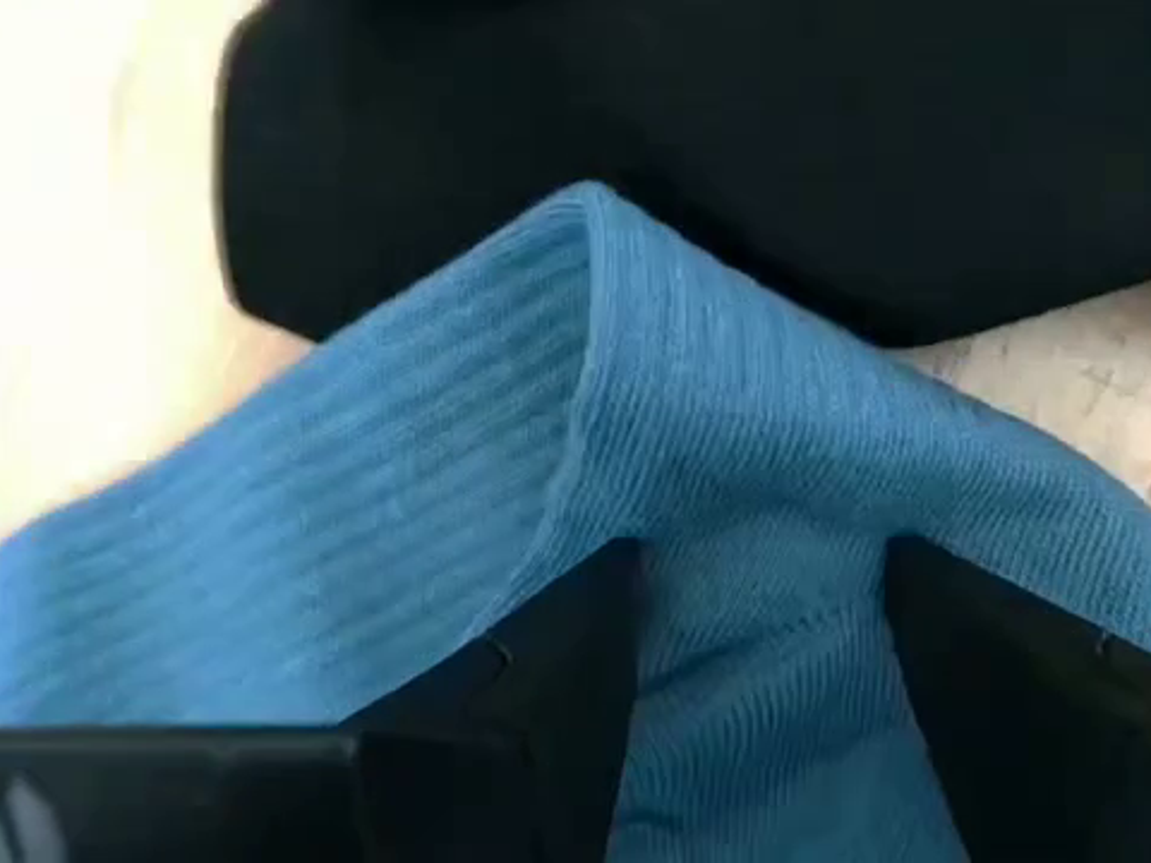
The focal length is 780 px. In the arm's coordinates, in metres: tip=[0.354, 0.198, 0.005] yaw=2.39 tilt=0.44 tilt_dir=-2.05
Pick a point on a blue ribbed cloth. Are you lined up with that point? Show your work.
Blue ribbed cloth: pixel (708, 502)
Spot straight below the gripper: (761, 566)
Gap right in the picture: about -0.006 m
Gap up in the picture: about 0.009 m
Picture right, in the arm's axes = (cos(yaw), sin(yaw)) = (cos(2.39), sin(2.39)) = (-0.731, 0.683)
Picture up, in the arm's axes = (-sin(yaw), cos(yaw)) = (-0.683, -0.731)
Move = gap right * picture right + gap up * picture up = -0.006 * (-0.731, 0.683) + 0.009 * (-0.683, -0.731) = (-0.002, -0.011) m
Goal = tip + move = (0.354, 0.198) + (-0.002, -0.011) = (0.352, 0.187) m
Distance to move = sqrt((-0.002)^2 + (-0.011)^2) = 0.011 m
Lined up (within 0.02 m)? 0.011 < 0.02, so yes
